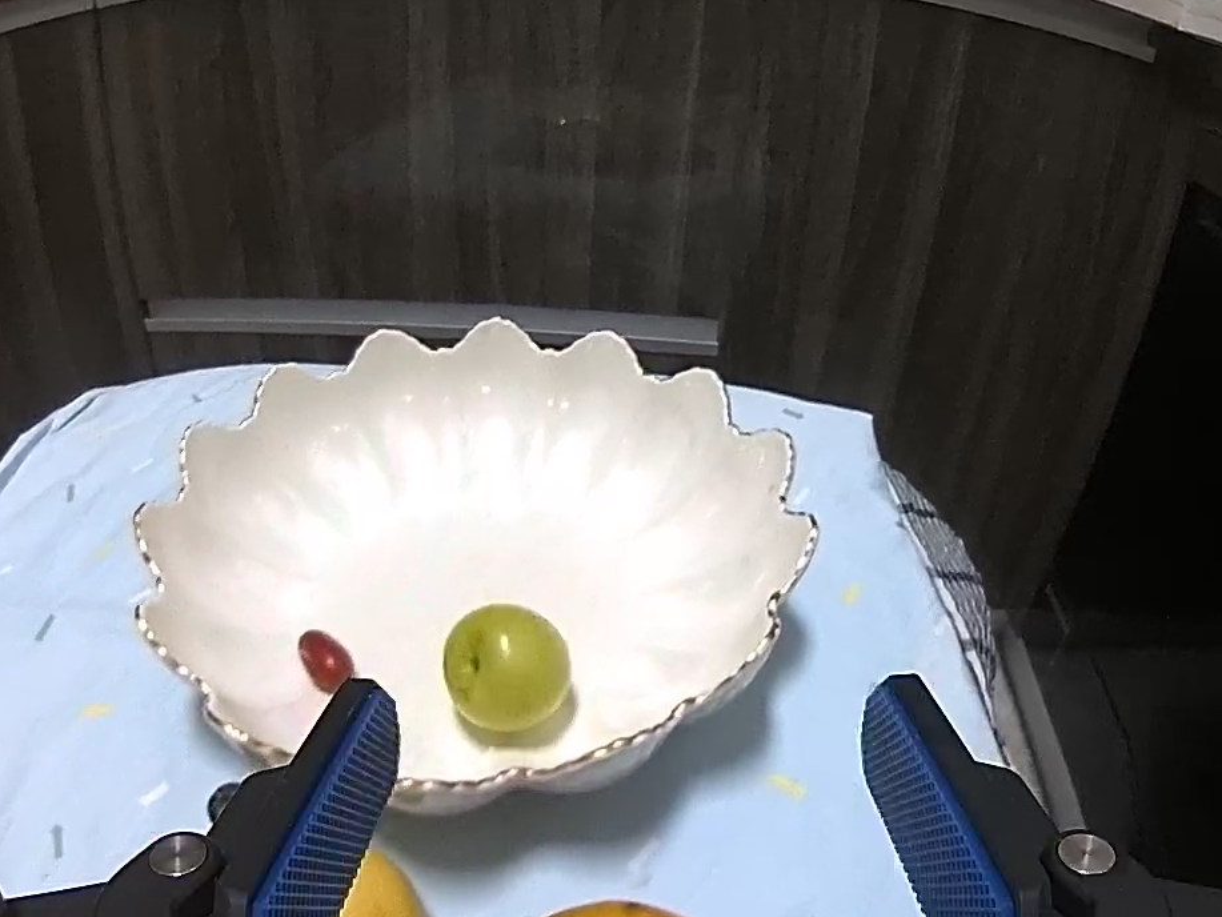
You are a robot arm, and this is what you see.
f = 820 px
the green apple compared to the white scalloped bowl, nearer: green apple
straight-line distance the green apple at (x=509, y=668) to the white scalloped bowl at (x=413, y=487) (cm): 17
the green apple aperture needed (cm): 5
